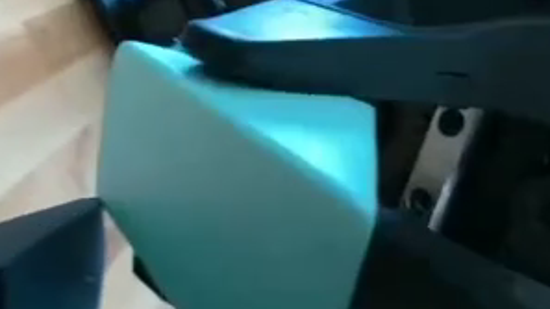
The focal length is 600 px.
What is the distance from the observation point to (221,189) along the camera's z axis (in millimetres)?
85

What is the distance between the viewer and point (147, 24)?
1.626 feet

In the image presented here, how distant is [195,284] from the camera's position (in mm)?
91

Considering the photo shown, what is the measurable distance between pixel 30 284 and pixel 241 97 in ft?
0.125

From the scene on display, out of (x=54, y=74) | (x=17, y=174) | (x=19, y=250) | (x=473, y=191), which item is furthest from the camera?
(x=54, y=74)

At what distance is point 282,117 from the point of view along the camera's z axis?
8.5 cm

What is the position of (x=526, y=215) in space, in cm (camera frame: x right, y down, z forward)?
(5.4, 1.3, 14.2)

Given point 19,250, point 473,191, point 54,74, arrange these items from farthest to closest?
point 54,74 → point 473,191 → point 19,250

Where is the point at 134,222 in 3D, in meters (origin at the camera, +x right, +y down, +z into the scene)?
(-0.023, 0.011, 0.097)

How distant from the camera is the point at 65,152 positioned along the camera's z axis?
1.306ft

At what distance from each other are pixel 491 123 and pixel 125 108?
89mm

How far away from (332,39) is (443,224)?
2.90 inches

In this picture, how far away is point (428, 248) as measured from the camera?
3.45 inches

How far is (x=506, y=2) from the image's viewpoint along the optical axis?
4.81 inches

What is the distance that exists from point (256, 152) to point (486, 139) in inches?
3.32

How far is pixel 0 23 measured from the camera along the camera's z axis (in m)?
0.375

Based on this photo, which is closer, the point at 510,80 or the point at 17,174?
the point at 510,80

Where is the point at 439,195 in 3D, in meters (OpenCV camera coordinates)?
(0.037, 0.009, 0.149)

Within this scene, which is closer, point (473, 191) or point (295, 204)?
point (295, 204)

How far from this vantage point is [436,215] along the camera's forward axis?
150mm
